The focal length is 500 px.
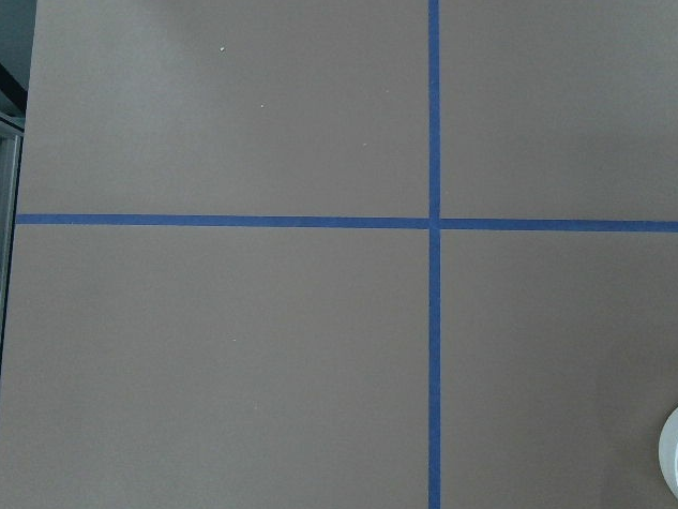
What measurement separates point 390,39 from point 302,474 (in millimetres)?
396

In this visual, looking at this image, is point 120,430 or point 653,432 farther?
point 120,430

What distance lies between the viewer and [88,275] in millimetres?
458

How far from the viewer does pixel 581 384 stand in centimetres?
41.3

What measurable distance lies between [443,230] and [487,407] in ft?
0.51

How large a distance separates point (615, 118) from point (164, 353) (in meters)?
0.45

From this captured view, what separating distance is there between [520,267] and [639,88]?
0.19 metres

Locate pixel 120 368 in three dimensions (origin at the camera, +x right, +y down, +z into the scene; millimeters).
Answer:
(-196, 102, 446)

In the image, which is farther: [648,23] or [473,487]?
[648,23]

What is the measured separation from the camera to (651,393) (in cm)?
40.7

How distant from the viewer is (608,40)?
1.454ft

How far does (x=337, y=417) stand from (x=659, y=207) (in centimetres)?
32.8

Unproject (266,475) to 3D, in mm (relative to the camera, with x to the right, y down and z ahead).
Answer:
(-62, 189, 424)

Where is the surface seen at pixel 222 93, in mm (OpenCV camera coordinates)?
(-110, -151, 468)

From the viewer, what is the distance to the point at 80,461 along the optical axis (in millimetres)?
439

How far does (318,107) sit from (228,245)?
15.1 cm

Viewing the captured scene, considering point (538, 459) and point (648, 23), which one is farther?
point (648, 23)

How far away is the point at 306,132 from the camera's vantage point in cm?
45.6

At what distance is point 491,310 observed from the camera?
42.6 centimetres

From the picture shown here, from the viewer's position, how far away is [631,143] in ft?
1.42

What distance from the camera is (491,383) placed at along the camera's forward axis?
0.42 m
